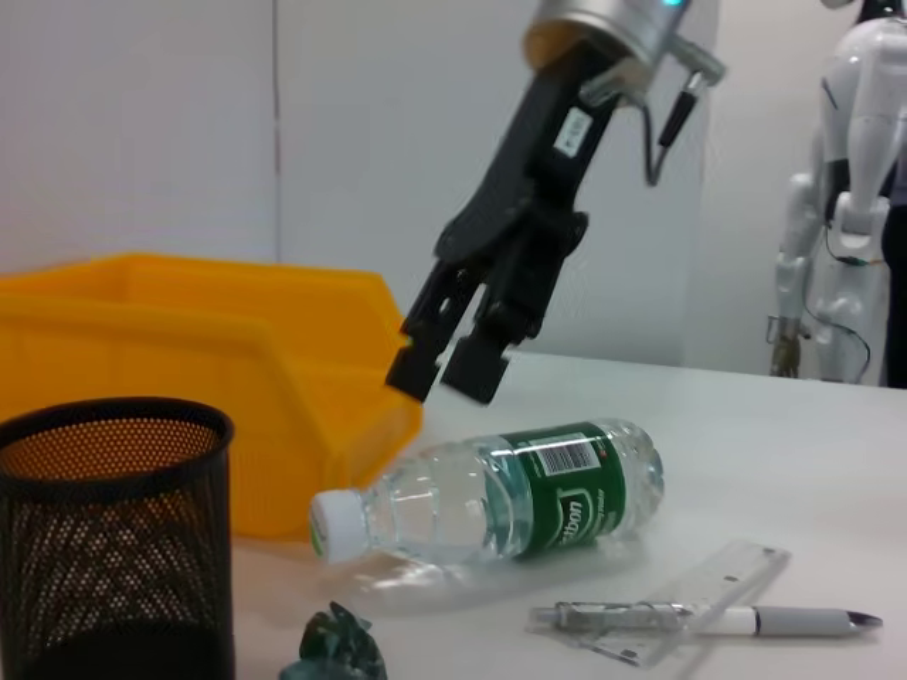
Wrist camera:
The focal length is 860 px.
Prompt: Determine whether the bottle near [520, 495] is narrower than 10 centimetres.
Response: yes

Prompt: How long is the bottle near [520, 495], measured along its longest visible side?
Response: It measures roughly 17.5 centimetres.

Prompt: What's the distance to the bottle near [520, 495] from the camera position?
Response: 40.3 centimetres, roughly.

